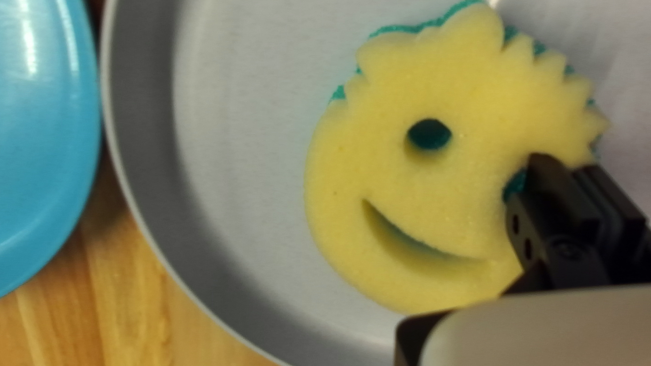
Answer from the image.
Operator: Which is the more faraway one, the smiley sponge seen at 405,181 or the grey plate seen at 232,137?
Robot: grey plate
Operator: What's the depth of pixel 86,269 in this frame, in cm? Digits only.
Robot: 22.6
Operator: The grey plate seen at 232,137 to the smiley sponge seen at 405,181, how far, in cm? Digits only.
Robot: 7.3
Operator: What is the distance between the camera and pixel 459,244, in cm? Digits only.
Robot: 15.8
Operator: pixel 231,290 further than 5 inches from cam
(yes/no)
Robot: Yes
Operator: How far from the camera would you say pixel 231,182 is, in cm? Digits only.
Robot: 19.9
